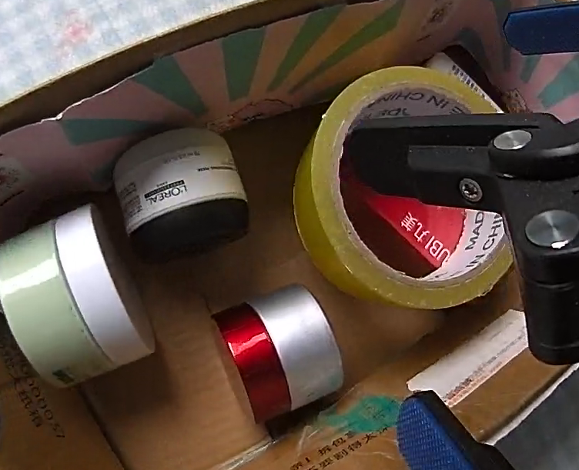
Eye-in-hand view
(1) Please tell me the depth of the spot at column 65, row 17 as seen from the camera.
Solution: 0.237 m
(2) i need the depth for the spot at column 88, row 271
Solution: 0.156 m
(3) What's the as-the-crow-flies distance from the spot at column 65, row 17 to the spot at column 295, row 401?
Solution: 0.243 m
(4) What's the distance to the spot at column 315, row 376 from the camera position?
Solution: 0.186 m
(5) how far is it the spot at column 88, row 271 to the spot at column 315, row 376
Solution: 0.097 m
